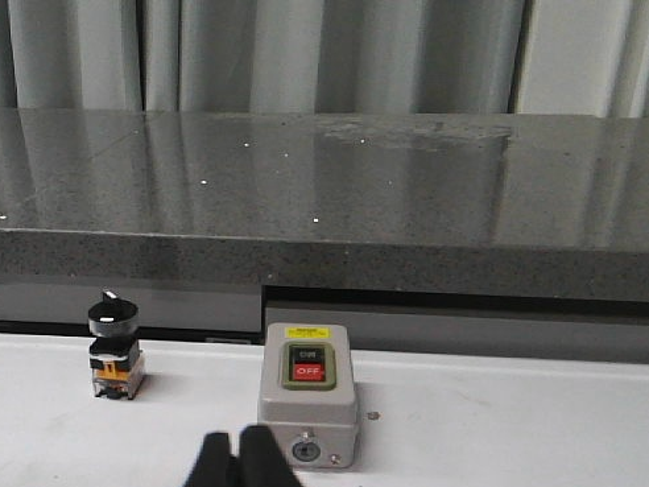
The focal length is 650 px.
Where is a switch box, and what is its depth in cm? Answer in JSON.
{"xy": [309, 392], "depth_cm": 38.5}
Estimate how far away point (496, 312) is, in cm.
51.4
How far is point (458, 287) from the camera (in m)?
0.49
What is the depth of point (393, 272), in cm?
49.2
